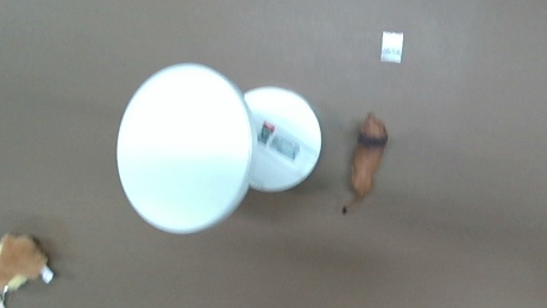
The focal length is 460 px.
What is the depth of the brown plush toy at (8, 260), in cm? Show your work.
True span: about 6.6 cm
Edges: (3, 236), (14, 289)
Span in pixels = sqrt((14 - 3)^2 + (289 - 236)^2) = 54 px
Depth = focal length * true span / span in pixels = 460 * 6.6 / 54 = 56.2 cm
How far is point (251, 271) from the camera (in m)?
0.59
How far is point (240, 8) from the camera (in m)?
0.54
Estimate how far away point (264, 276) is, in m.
0.59
